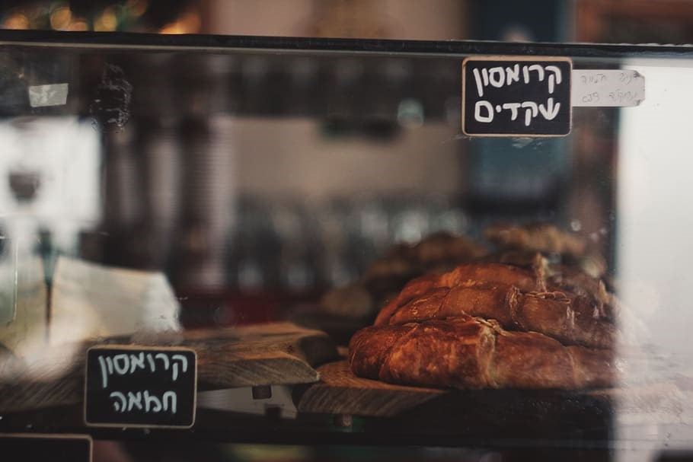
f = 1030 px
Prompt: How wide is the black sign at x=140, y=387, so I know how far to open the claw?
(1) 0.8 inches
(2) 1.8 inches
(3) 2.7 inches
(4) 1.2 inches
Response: (3)

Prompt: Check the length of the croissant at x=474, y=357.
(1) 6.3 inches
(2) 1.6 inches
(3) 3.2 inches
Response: (1)

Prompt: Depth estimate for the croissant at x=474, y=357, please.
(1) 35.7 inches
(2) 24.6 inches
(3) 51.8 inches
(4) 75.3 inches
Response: (2)

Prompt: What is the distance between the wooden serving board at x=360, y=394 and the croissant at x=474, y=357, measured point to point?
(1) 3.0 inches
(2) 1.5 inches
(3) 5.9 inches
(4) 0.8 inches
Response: (1)

